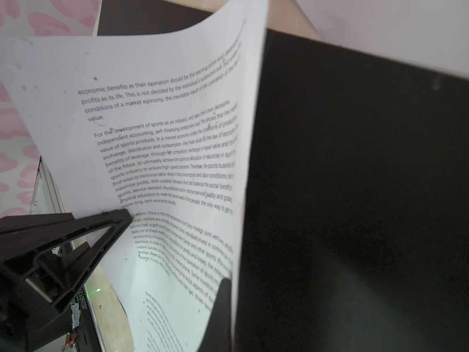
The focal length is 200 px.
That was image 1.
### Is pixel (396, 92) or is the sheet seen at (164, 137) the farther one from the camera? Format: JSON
{"answer": "sheet seen at (164, 137)"}

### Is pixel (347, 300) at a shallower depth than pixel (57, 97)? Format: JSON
{"answer": true}

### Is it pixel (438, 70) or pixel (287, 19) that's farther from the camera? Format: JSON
{"answer": "pixel (287, 19)"}

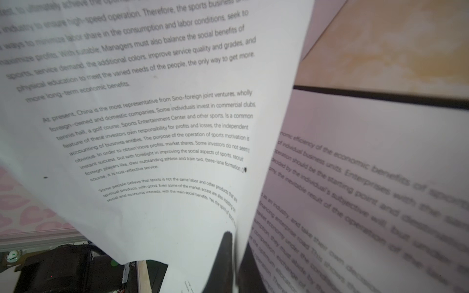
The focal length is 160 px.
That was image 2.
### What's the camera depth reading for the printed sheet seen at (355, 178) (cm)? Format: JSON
{"answer_cm": 8.2}

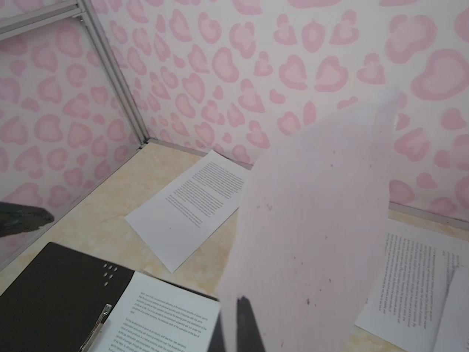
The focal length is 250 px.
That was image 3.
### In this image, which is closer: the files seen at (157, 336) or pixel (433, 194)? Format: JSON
{"answer": "files seen at (157, 336)"}

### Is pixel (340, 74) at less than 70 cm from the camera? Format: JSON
{"answer": true}

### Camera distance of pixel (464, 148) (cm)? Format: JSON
{"answer_cm": 40.9}

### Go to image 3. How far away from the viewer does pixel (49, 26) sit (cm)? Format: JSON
{"answer_cm": 61.7}

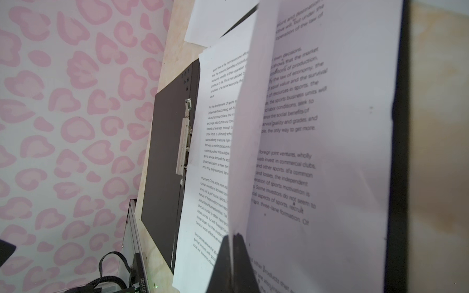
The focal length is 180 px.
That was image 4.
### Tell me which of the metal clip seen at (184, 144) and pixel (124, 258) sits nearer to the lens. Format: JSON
{"answer": "metal clip seen at (184, 144)"}

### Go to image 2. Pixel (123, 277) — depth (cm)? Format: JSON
{"answer_cm": 31.5}

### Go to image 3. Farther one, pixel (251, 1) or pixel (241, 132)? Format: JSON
{"answer": "pixel (241, 132)"}

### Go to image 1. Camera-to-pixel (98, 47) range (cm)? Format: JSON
{"answer_cm": 13.0}

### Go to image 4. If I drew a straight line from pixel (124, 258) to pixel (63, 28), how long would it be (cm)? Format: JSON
{"answer_cm": 54.2}

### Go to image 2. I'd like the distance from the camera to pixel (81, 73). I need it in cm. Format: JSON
{"answer_cm": 9.7}

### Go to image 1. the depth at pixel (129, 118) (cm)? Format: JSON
{"answer_cm": 14.7}

